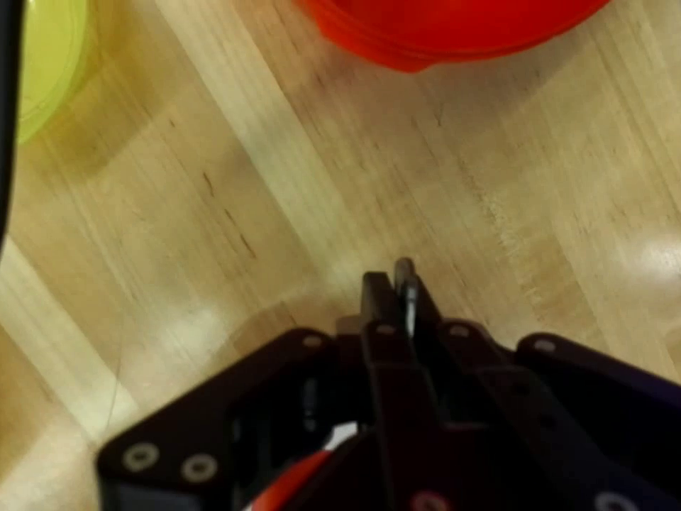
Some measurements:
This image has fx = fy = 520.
the surface at (329, 185) distance to camera: 9.1 inches
the surface at (96, 488) depth: 2.9 inches
range to the surface at (463, 325): 5.2 inches
the surface at (404, 326) distance to camera: 5.3 inches
depth to the surface at (582, 440): 3.4 inches
lens-to-surface at (616, 128) distance: 9.9 inches
camera-to-surface at (253, 162) distance: 8.8 inches
distance the surface at (404, 326) to the surface at (582, 440): 2.1 inches
